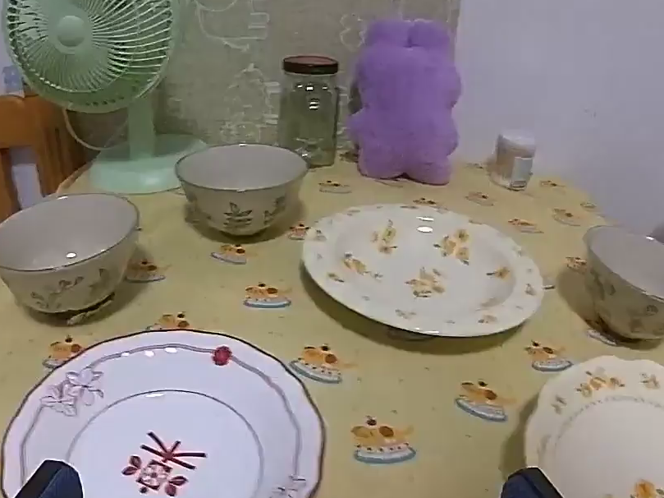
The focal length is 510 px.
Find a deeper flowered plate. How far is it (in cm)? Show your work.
Location: (420, 268)
Edge pixels: (302, 245), (542, 293)
Apparent size = sqrt((542 - 302)**2 + (293 - 245)**2) = 245 px
Physical size ~ 20.2 cm
Distance = focal length * physical size / apparent size = 510 * 20.2 / 245 = 42.0 cm
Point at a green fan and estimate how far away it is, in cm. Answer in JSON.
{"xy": [98, 42], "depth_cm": 42.5}
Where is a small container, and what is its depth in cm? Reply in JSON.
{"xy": [515, 158], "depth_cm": 60.1}
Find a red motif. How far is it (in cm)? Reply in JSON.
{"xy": [162, 457], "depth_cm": 27.7}
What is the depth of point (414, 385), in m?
0.338
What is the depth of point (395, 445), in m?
0.296
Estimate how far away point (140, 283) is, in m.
0.424
